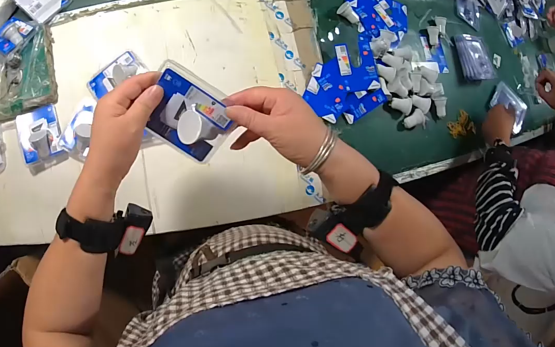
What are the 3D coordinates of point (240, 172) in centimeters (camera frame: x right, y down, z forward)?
(-6.1, -0.2, 51.9)

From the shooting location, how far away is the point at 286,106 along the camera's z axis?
1.027 feet

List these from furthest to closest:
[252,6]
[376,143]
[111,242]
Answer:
[376,143] → [252,6] → [111,242]

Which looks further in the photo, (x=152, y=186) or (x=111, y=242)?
(x=152, y=186)

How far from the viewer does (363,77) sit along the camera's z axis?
550 millimetres

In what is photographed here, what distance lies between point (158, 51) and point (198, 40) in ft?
0.23

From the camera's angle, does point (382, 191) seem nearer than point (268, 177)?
Yes

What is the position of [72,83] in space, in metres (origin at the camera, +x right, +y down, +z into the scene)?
(-0.340, -0.150, 0.437)

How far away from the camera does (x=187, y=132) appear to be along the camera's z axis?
1.058 feet

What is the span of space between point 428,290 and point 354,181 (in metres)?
0.14

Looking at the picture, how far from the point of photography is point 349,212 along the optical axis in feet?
1.11

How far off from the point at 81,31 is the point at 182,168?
30.6 centimetres

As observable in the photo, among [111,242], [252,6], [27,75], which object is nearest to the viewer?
[111,242]

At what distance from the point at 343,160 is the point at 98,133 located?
24.4 centimetres

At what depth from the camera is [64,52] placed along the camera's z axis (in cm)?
43.0

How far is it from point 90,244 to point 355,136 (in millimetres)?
472

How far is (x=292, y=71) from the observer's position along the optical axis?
545 mm

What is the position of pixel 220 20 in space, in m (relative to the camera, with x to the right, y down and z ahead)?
(-0.090, -0.266, 0.504)

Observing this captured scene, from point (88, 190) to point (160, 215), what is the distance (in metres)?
0.22

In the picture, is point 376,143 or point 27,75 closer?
point 27,75

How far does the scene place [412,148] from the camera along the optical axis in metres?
0.62

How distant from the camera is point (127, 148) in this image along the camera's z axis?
11.19 inches

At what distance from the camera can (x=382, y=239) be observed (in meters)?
0.34
